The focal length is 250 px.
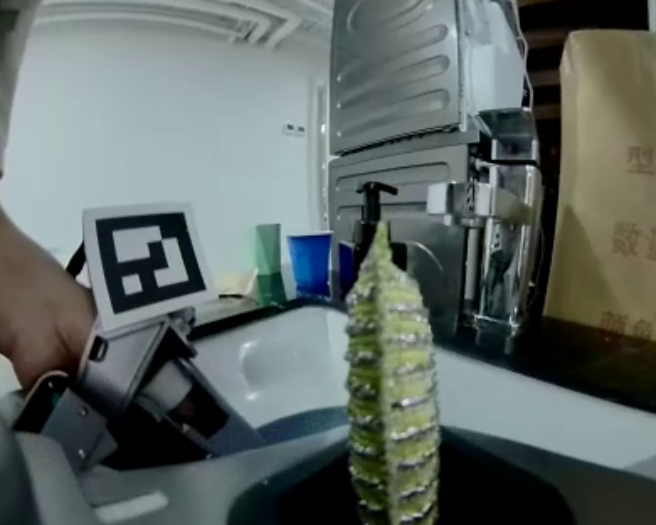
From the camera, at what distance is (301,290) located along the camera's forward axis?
0.37 meters

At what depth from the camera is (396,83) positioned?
60.2cm

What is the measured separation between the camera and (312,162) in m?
2.45

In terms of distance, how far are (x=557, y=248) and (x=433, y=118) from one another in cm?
46.8

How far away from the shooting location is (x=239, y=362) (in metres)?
0.27

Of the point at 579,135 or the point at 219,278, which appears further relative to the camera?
the point at 219,278

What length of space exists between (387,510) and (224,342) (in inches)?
9.92

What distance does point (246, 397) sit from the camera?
262mm

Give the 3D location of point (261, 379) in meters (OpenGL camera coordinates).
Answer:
(-0.081, -0.129, -0.279)

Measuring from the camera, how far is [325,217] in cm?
261.7

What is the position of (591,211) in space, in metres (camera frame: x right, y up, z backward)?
(0.234, 0.060, -0.154)

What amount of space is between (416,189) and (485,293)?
455 millimetres

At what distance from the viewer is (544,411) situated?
0.12m

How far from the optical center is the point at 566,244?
0.606 ft

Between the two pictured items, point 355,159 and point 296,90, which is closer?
point 355,159

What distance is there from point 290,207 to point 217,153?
75.5cm

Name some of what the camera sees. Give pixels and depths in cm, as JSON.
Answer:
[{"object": "scrubber", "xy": [394, 416], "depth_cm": 5.8}]

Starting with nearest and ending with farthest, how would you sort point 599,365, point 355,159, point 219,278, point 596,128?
point 599,365, point 596,128, point 219,278, point 355,159
